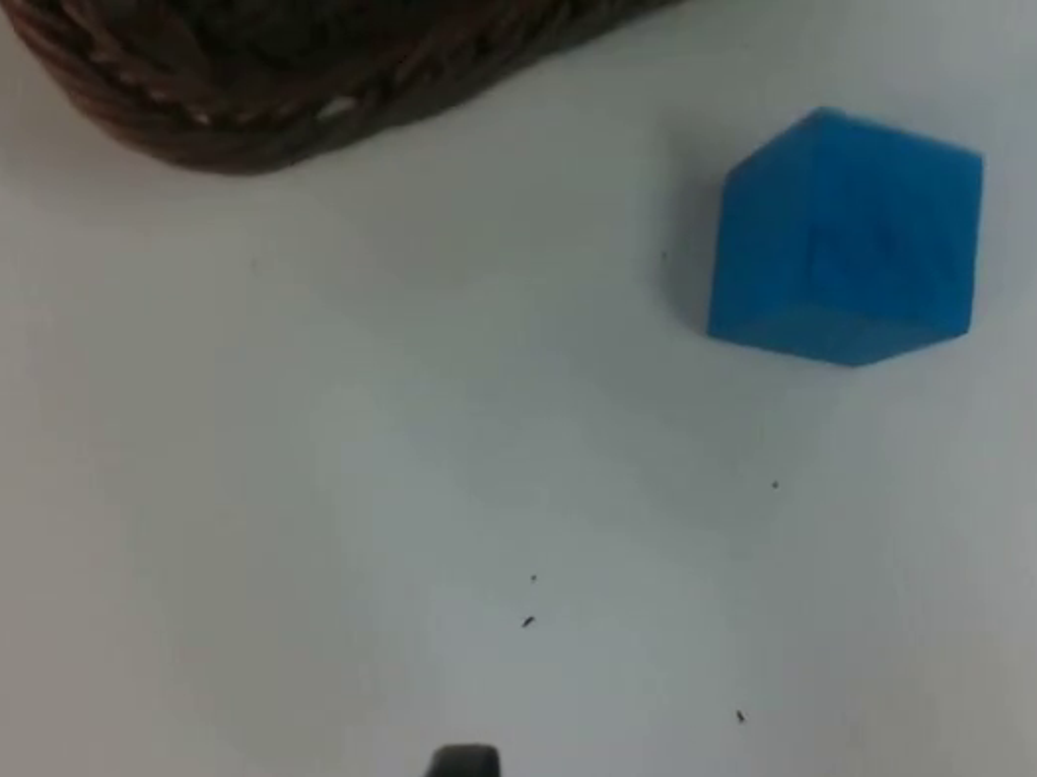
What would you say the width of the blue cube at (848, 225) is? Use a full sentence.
The width across the blue cube at (848, 225) works out to 2.7 inches.

